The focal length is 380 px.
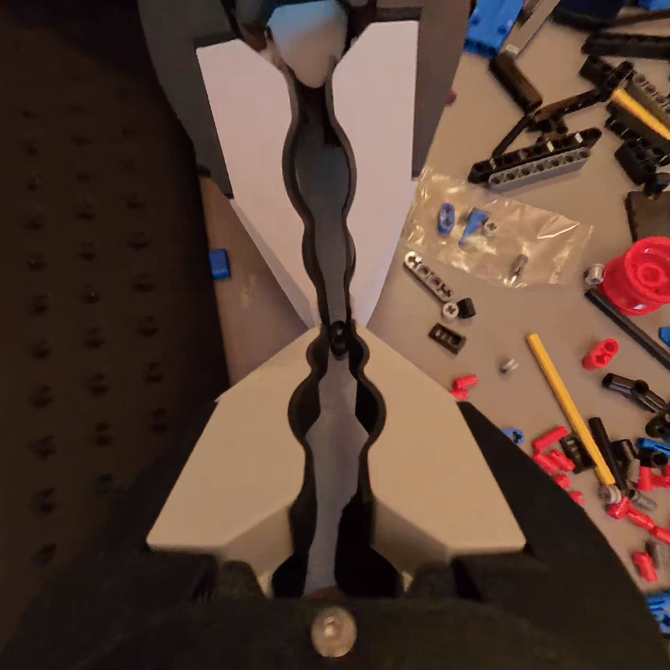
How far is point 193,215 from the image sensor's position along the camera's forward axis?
199mm

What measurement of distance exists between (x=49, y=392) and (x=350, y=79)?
0.546 ft

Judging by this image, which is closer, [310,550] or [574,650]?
[574,650]

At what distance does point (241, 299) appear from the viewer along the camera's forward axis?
195 millimetres

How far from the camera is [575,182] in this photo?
0.21 metres

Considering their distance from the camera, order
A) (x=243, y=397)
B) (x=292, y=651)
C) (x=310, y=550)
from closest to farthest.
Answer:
1. (x=292, y=651)
2. (x=243, y=397)
3. (x=310, y=550)

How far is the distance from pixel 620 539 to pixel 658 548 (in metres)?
0.01

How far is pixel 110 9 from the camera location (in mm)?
230

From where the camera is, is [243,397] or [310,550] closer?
[243,397]

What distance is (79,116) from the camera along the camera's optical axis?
8.16 inches

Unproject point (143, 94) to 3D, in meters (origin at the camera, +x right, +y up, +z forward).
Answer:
(-0.100, 0.123, 0.212)

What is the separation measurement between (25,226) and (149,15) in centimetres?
12.5

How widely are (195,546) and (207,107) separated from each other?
12.3 cm

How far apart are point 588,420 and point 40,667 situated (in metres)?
0.20

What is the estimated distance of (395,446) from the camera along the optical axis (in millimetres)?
80

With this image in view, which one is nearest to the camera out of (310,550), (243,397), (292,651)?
(292,651)

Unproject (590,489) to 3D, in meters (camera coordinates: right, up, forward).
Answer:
(0.111, -0.068, 0.161)

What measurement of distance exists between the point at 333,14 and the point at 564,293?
0.15 m

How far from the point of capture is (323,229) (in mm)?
206

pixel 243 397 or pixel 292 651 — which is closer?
pixel 292 651

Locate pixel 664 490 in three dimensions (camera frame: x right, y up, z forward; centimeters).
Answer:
(14.2, -6.8, 15.9)

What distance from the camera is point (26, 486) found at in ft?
0.50

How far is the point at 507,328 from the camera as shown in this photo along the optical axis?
0.19 m
